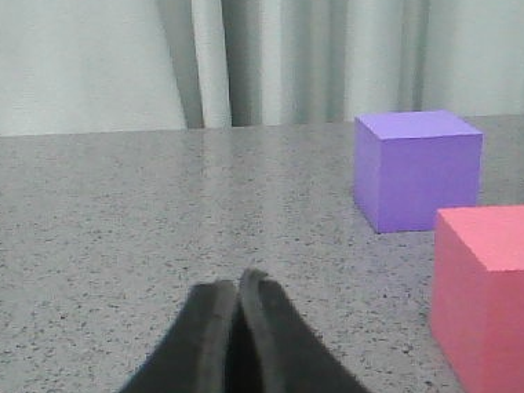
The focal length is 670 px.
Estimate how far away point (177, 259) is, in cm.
38.2
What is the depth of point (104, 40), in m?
0.630
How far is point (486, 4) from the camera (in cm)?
64.6
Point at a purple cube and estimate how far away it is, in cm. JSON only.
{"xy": [418, 159], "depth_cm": 39.4}
